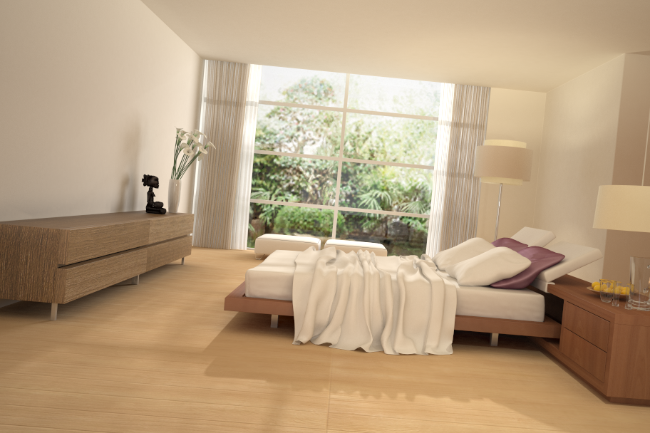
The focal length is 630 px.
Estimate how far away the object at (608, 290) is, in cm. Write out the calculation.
Edge pixels: (607, 279), (607, 302)
Real size: about 15.3 cm
Size in pixels = 302 - 279 = 23 px
Depth = focal length * real size / size in pixels = 630 * 15.3 / 23 = 419.1 cm
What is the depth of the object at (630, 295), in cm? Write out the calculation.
Edge pixels: (632, 283), (629, 309)
Real size: about 16.0 cm
Size in pixels = sqrt((632 - 629)^2 + (309 - 283)^2) = 26 px
Depth = focal length * real size / size in pixels = 630 * 16.0 / 26 = 387.7 cm
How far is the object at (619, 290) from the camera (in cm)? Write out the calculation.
Edge pixels: (591, 286), (628, 290)
Real size: about 26.4 cm
Size in pixels = sqrt((628 - 591)^2 + (290 - 286)^2) = 37 px
Depth = focal length * real size / size in pixels = 630 * 26.4 / 37 = 449.5 cm
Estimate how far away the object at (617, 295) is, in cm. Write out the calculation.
Edge pixels: (618, 281), (616, 306)
Real size: about 16.0 cm
Size in pixels = sqrt((618 - 616)^2 + (306 - 281)^2) = 25 px
Depth = focal length * real size / size in pixels = 630 * 16.0 / 25 = 403.2 cm
